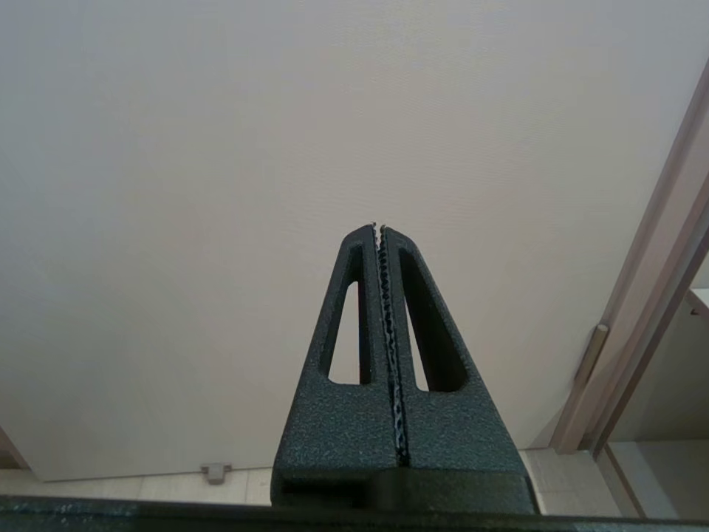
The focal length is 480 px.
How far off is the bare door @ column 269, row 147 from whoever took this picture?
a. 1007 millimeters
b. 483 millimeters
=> b.
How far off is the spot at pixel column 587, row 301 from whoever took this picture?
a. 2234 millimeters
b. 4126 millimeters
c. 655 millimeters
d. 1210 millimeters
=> c.
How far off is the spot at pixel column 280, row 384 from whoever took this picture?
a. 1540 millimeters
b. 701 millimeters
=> b.
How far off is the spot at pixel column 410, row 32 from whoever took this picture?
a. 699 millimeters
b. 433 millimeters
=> b.
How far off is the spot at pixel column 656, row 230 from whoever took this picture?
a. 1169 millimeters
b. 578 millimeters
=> b.
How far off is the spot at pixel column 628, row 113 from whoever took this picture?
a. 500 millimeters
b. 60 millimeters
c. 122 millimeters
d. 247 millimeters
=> a.
